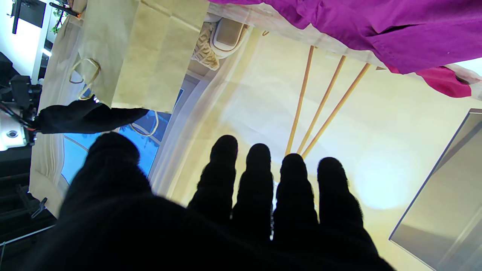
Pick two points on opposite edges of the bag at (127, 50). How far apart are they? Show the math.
Actual size: about 20.8 cm
Endpoints: (80, 46), (191, 56)
Size in pixels = sqrt((191 - 80)^2 + (56 - 46)^2) = 111 px
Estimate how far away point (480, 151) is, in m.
0.43
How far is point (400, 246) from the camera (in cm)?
51.9
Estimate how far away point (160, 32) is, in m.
0.31
